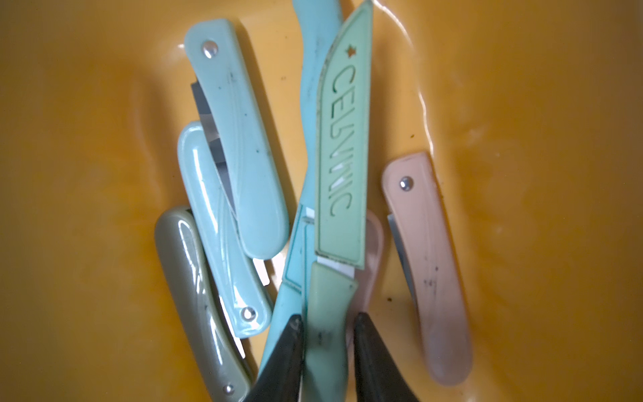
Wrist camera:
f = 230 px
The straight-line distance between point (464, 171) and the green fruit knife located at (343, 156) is 2 in.
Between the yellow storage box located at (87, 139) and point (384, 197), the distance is 5 in.
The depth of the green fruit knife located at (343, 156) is 3 in.
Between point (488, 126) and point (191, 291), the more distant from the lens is point (191, 291).
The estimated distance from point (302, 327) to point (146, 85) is 5 in.
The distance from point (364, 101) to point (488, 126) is 2 in.
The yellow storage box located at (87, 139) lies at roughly 4 in from the camera.
